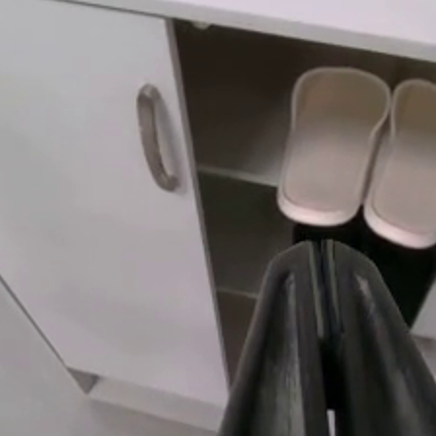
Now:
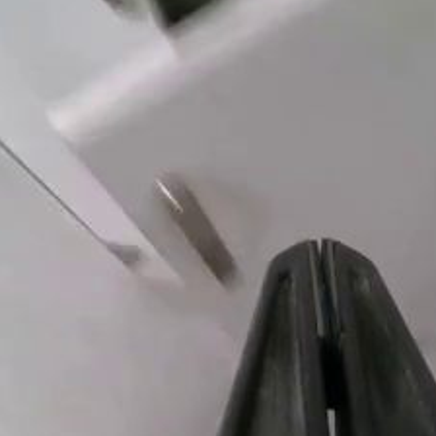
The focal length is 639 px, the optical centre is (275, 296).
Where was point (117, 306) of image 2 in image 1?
[69, 428]
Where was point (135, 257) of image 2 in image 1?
[93, 382]
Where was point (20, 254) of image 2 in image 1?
out of view
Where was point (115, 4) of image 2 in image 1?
[166, 184]
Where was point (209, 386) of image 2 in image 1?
out of view
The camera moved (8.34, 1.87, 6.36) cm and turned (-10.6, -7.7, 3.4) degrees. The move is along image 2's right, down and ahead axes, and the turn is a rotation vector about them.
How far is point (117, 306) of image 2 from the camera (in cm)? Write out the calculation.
In image 1: (69, 428)
Lens distortion: small
Corrected for the turn = (69, 428) rotated by (10.6, 7.7, -3.4) degrees = (168, 314)
Shift in x = 168 - 117 = 51 px
Pixels from centre = 168 - 275 = -107 px
Depth = (focal length * move right - pixels from centre * move ahead) / shift = (639 * 8.34 - (-107) * 6.36) / 51 = (5329.26 - (-680.52)) / 51 = 6009.78 / 51 = 117.8 cm
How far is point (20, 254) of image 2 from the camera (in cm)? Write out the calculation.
In image 1: out of view, so can't triangulate
Depth by eye: about 124.0 cm
